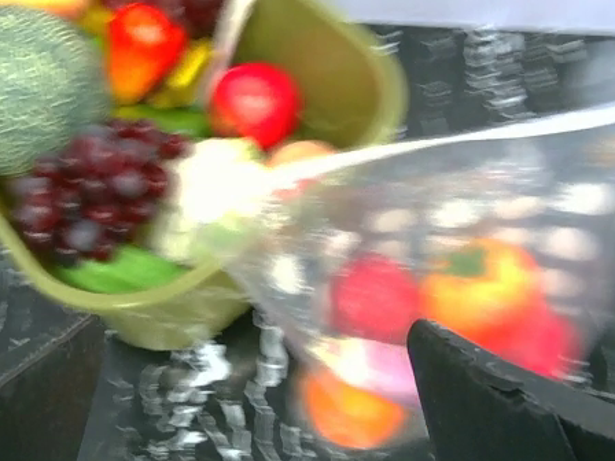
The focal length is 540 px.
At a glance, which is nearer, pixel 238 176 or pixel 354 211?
pixel 354 211

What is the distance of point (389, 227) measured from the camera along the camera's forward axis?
0.348 meters

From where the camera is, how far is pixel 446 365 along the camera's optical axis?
12.6cm

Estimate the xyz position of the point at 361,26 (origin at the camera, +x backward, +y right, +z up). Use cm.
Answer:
(-63.5, 6.1, 23.3)

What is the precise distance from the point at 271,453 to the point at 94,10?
410 millimetres

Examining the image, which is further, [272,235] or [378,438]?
[378,438]

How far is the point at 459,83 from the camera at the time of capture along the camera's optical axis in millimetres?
598

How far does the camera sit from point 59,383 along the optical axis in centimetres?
11.2

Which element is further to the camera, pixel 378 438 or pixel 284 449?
pixel 284 449

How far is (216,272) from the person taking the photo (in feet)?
0.978

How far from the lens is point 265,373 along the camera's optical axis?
0.436 meters

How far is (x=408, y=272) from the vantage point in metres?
0.355

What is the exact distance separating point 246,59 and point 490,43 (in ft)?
0.964

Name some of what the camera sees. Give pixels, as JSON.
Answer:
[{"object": "zipper", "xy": [481, 137]}]

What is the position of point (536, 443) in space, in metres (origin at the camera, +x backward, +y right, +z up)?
(-0.085, 0.036, -0.034)

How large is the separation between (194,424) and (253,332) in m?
0.090

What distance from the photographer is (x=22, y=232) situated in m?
0.316

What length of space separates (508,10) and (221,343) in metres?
0.484
